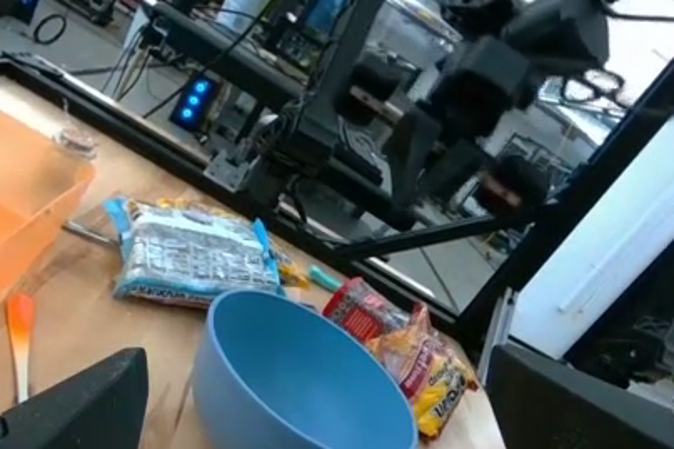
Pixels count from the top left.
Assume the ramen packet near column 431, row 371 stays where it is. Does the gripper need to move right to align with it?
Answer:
yes
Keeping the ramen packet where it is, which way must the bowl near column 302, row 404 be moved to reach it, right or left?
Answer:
right
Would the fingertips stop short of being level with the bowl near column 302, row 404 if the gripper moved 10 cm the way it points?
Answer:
yes
